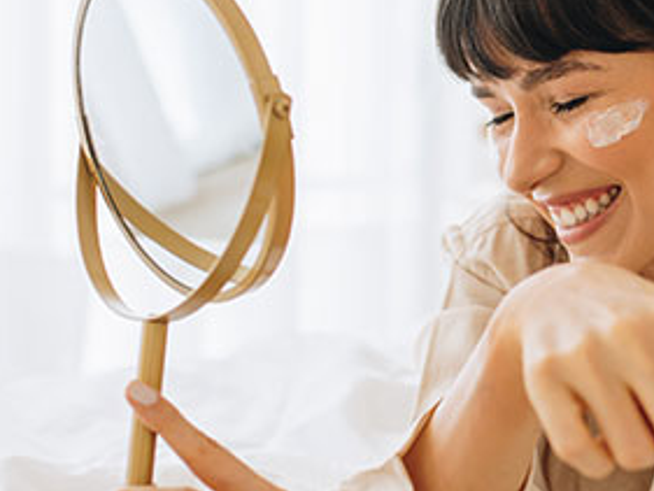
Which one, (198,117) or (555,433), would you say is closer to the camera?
(555,433)

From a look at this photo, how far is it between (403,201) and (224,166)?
2.57 m

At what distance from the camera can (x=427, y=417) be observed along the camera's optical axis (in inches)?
45.8

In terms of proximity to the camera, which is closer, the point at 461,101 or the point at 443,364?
the point at 443,364

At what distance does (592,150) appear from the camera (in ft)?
4.07

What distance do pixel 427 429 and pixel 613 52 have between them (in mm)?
273

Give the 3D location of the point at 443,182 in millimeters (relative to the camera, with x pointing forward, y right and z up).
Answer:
(3668, 214, 116)

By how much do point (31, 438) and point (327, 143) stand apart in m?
1.75

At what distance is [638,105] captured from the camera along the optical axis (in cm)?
125

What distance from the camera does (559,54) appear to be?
1231 mm

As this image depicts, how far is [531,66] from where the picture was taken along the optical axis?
123 cm

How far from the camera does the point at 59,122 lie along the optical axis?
3.00m

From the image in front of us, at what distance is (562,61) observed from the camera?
123 cm

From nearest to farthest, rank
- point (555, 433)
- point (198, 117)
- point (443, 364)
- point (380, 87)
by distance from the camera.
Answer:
point (555, 433) → point (198, 117) → point (443, 364) → point (380, 87)

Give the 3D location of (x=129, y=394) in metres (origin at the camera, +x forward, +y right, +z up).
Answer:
(1.07, -0.11, -0.08)

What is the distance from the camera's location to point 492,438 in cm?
110

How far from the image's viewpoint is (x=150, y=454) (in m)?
1.10

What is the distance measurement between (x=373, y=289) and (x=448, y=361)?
2249 millimetres

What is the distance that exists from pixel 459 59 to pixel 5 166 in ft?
5.72

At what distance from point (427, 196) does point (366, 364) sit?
1589 millimetres

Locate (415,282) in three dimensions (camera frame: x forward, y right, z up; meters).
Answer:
(3.63, 0.16, -0.07)

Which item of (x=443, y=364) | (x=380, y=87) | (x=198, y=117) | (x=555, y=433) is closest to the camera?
(x=555, y=433)
